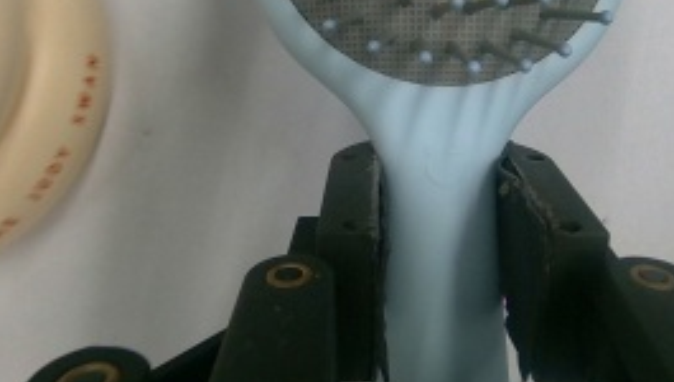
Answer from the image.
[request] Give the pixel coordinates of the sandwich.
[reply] I can't tell, because I don't see any sandwich.
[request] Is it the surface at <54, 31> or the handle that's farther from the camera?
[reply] the surface at <54, 31>
